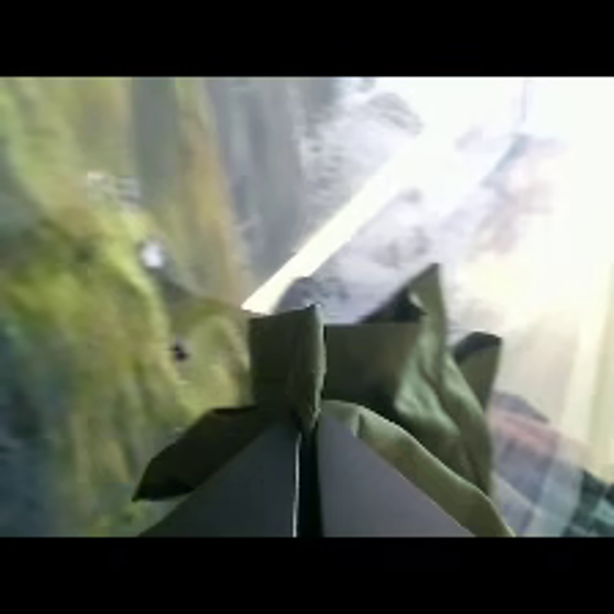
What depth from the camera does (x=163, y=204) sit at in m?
0.226

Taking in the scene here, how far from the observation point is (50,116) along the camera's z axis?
185mm

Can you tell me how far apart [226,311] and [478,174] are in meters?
0.225

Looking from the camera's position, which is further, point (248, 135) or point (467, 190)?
point (467, 190)

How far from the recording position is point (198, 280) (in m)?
0.250

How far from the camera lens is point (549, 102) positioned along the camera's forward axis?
18.56 inches

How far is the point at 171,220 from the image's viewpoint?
0.231 metres

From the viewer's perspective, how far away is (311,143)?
10.92 inches

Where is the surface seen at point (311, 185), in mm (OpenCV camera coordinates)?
(11, -58, 286)

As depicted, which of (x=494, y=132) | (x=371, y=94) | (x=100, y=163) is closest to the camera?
(x=100, y=163)

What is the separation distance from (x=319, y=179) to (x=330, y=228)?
0.087 feet

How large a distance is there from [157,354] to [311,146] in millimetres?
109

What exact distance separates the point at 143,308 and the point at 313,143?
104 mm

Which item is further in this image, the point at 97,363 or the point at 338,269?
the point at 338,269

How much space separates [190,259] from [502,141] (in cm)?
27.2

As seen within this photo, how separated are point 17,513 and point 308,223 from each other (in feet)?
0.536

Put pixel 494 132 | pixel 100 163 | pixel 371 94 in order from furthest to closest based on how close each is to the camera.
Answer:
pixel 494 132 → pixel 371 94 → pixel 100 163

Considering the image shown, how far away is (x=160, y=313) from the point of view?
239 mm

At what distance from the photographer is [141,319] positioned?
0.233 metres

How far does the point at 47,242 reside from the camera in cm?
19.7

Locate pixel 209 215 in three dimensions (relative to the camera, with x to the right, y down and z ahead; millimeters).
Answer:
(-28, -38, 245)

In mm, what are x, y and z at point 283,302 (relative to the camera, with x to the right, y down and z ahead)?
(-1, -7, 295)
